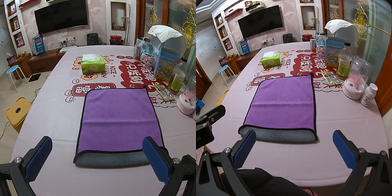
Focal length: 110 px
The actual distance between the pink table at pixel (54, 114) and the purple towel at pixel (119, 117) is close to 25.8 cm.
The distance separating the green tissue pack at pixel (93, 64) and the point at (102, 102) is roughly 25.0 cm.
Looking through the camera, the yellow stool at pixel (16, 112) is about 82.2 cm away.
Seen from the camera, of the blister pack at pixel (164, 93) and the point at (76, 58) the further one is the point at (76, 58).
The camera's distance to the purple towel at pixel (119, 117) comes out to 38.6 cm.
Going straight from the yellow stool at pixel (16, 112) to the blister pack at pixel (164, 93) covers 117.9 cm.
The camera sees the pink table at pixel (54, 114) at a depth of 41.6 cm.
